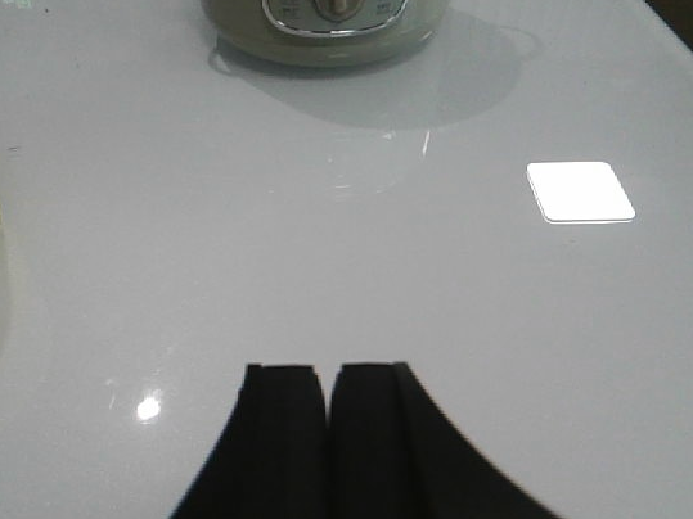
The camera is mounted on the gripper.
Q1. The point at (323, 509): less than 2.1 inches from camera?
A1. No.

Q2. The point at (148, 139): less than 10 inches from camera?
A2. No.

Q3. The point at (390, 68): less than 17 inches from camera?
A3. No.

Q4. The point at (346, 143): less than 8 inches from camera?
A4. No.

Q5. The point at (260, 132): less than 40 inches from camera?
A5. Yes.

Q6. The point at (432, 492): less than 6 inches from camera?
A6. Yes.

